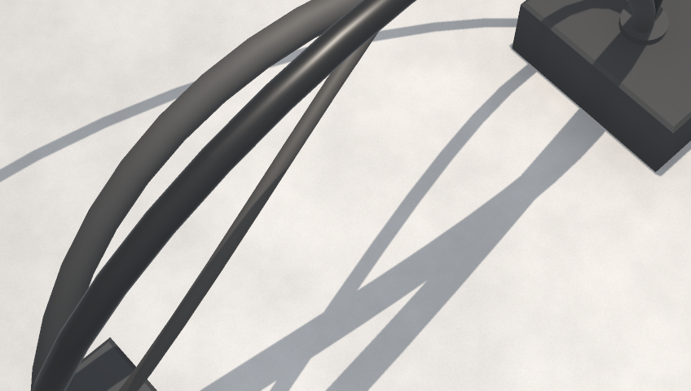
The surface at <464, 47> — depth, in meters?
0.741

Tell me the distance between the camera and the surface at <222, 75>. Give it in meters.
0.420

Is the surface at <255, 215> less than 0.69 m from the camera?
yes

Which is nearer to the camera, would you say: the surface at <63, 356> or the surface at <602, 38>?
surface at <63, 356>

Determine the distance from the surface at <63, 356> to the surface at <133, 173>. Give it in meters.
0.067

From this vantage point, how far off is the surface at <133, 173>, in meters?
0.427

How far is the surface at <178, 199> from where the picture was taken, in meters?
0.368

